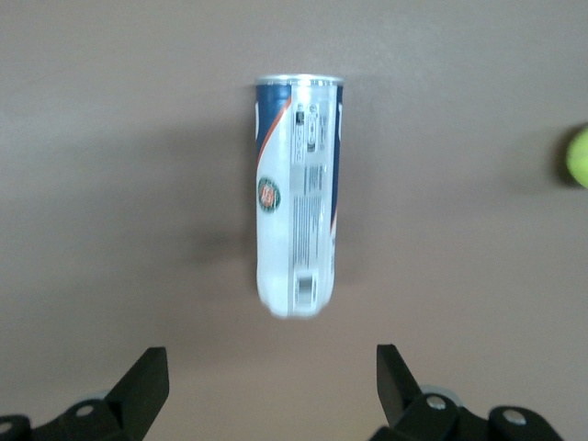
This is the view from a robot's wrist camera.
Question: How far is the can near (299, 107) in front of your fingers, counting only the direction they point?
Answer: Still 4.5 inches.

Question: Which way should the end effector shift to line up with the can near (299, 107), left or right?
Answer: Right!

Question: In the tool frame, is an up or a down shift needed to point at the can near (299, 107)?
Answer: Shift up.

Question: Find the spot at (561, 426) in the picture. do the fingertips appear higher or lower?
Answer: In the picture, the fingertips appear higher than the spot at (561, 426).

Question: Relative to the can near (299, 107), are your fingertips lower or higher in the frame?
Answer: The fingertips are lower in the frame.

